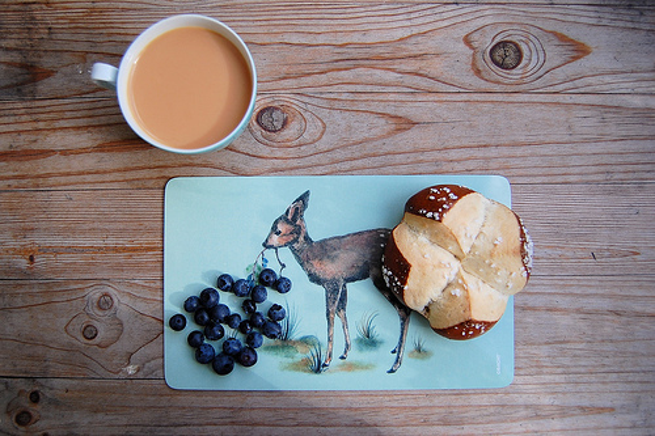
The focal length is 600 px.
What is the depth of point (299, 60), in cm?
42.2
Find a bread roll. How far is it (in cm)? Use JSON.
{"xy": [457, 259], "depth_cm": 38.6}
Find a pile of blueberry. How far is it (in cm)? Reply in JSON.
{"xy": [233, 320], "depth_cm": 40.7}
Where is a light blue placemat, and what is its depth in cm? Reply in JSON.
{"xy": [332, 210], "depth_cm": 42.0}
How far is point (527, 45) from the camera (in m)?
0.426
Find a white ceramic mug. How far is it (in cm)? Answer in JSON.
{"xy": [131, 58], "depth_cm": 37.3}
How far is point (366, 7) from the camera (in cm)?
42.4
